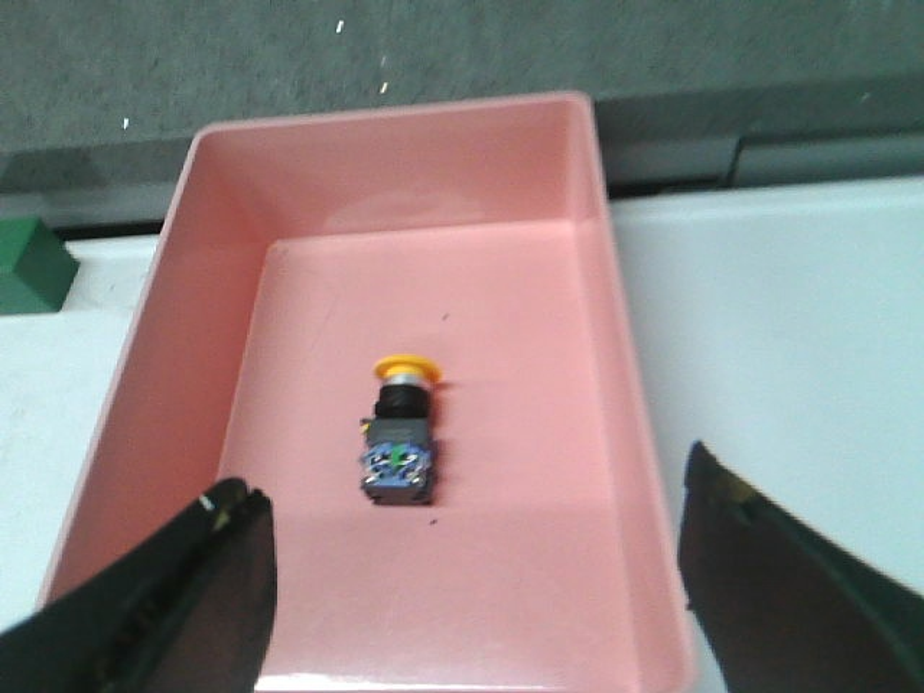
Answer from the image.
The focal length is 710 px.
The off-center distance of the yellow cap from the gripper centerline is 3.8 cm left.
In the pointing direction, the distance still to close between the jaws and the pink bin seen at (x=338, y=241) is 39.4 cm.
From the hand's current position, the pink bin is to the left.
